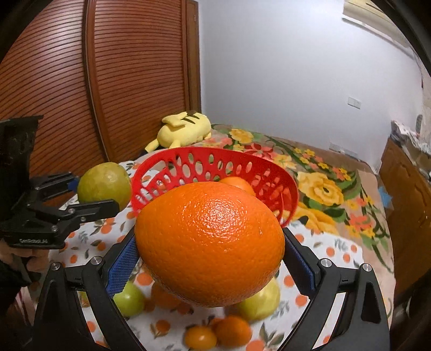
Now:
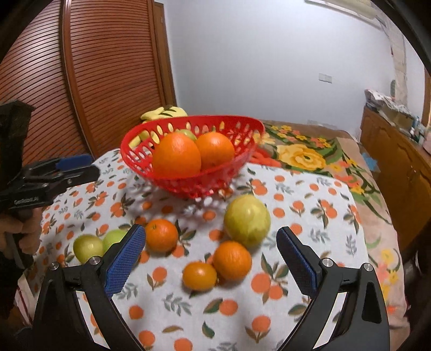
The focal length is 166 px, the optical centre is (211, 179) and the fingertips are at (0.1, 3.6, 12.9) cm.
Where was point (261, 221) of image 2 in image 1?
[270, 305]
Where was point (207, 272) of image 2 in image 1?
[208, 340]
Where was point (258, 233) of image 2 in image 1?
[265, 315]
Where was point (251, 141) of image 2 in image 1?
[279, 199]
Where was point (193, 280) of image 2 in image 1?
[194, 344]
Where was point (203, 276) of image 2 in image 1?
[204, 342]
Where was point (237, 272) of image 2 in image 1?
[236, 340]
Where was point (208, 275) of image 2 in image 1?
[209, 342]
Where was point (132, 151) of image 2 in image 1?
[144, 188]
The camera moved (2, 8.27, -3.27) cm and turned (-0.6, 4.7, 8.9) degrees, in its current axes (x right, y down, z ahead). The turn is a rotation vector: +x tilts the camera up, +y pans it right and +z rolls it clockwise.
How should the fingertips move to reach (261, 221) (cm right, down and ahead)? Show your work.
Match in image 1: (270, 305)
Lens distortion: too large to triangulate
Depth by eye: about 17.8 cm
Right of the camera: about 5.7 cm
Down from the camera: about 4.8 cm
Offset = (right, down, depth) - fingertips = (5.7, 4.8, 17.8) - (0.1, 3.6, 12.9) = (5.6, 1.2, 4.9) cm
Is that point where the fingertips would close? no
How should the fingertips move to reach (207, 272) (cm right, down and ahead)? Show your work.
Match in image 1: (208, 340)
Lens distortion: too large to triangulate
Depth by eye: about 15.7 cm
Right of the camera: about -0.4 cm
Down from the camera: about 10.0 cm
Offset = (right, down, depth) - fingertips = (-0.4, 10.0, 15.7) - (0.1, 3.6, 12.9) = (-0.5, 6.4, 2.8) cm
Is that point where the fingertips would close? no
